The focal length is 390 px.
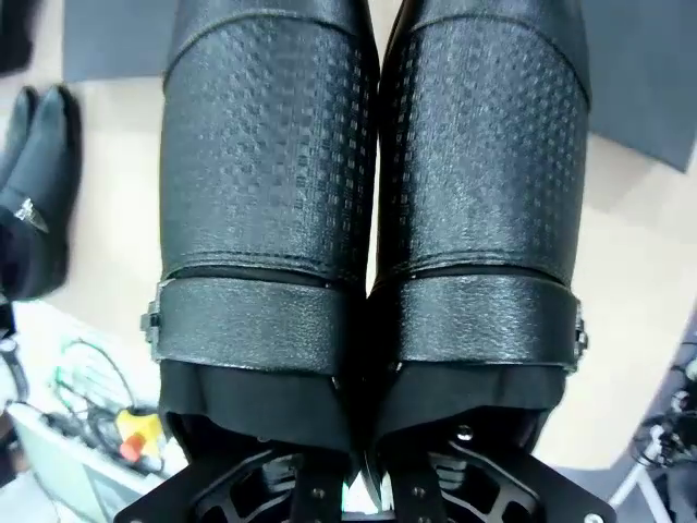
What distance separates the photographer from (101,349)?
63.8cm

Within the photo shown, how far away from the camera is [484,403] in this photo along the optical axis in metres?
0.088

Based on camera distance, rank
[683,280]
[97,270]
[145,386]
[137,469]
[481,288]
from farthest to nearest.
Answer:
[137,469]
[145,386]
[97,270]
[683,280]
[481,288]

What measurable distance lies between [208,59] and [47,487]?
1.306 m

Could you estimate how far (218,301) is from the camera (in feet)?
0.312

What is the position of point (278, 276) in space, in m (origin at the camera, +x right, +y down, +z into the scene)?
(-0.018, 0.002, 0.097)

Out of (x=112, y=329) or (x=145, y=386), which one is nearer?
(x=112, y=329)

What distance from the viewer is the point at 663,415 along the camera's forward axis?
3.774ft

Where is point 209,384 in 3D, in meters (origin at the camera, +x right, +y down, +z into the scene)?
(-0.036, 0.030, 0.094)

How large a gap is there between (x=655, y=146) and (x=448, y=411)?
0.281 m

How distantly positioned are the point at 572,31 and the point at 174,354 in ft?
0.500

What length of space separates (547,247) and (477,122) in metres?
0.038

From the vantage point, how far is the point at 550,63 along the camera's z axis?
0.092m

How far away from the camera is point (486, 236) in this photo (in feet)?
0.308

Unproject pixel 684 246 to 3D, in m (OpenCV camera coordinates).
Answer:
(0.332, -0.022, 0.289)

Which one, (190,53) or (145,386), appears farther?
(145,386)

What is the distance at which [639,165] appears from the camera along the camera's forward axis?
0.930 feet

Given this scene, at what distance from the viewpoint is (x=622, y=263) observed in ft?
1.012

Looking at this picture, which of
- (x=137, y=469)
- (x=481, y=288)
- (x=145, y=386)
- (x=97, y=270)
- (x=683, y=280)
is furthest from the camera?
(x=137, y=469)

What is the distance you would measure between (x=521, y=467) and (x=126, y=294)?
1.514 feet

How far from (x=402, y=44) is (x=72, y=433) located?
995 mm

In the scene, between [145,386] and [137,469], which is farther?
[137,469]

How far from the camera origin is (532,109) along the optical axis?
0.304 feet
